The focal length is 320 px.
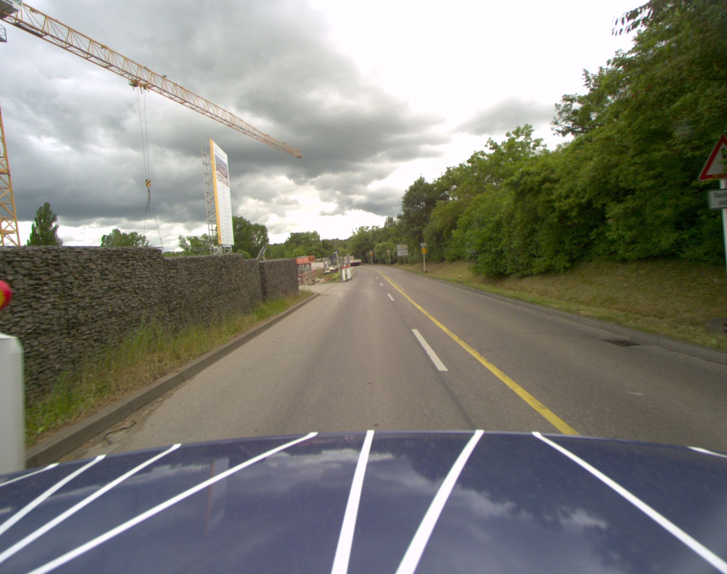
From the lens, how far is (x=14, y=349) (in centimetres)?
359

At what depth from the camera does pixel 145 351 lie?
5.03 metres

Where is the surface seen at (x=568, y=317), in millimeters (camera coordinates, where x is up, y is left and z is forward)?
(-741, -5002, 7759)

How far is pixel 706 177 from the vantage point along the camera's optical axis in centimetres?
498

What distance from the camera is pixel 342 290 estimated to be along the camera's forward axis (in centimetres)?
2166

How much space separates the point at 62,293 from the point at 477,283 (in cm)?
1751

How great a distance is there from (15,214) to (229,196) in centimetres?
2252

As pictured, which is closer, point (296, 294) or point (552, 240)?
point (552, 240)

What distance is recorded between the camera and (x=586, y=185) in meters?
7.37

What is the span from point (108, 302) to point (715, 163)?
9.67m

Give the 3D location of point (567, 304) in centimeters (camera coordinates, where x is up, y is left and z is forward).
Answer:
(-53, -635, 988)

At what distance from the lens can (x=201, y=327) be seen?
7.30 metres

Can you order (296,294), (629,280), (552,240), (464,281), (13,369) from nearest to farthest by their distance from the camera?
1. (13,369)
2. (629,280)
3. (552,240)
4. (296,294)
5. (464,281)

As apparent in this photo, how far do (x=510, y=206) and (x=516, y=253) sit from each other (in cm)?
208

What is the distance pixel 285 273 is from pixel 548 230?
11.1 meters

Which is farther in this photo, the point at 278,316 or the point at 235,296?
the point at 278,316

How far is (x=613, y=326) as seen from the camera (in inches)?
263

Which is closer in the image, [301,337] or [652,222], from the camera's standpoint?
[652,222]

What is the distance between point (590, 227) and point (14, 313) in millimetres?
13273

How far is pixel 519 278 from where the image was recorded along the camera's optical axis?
13.9m

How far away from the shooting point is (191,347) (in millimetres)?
6062

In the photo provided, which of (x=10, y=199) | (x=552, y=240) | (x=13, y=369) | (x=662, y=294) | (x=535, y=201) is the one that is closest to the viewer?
(x=13, y=369)

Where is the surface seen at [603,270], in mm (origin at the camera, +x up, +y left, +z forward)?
(539, -7649, 10039)
